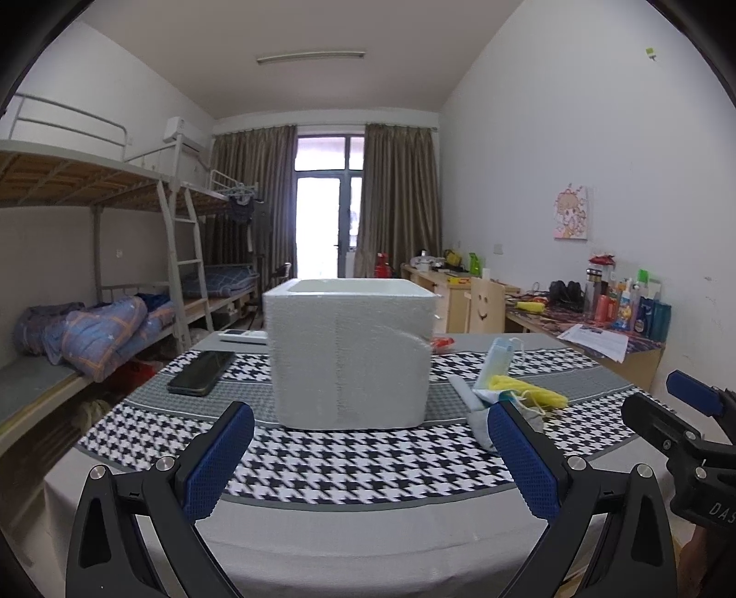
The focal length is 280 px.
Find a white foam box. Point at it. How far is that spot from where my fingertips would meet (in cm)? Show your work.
Where the fingertips would meet: pixel (369, 394), depth ≈ 13.1 cm
White foam box: pixel (348, 343), depth ≈ 29.0 cm
Forward = object depth − fingertip depth = 29.0 − 13.1 = 15.9 cm
Right of the fingertips ≈ -2.2 cm
Down from the fingertips ≈ -1.1 cm
Distance = √(forward² + right² + down²) = √(15.9² + (-2.2)² + (-1.1)²) = 16.1 cm
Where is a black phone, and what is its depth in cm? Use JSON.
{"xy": [198, 378], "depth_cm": 39.4}
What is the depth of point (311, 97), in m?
2.97
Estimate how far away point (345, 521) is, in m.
0.19
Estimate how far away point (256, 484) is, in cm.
22.2
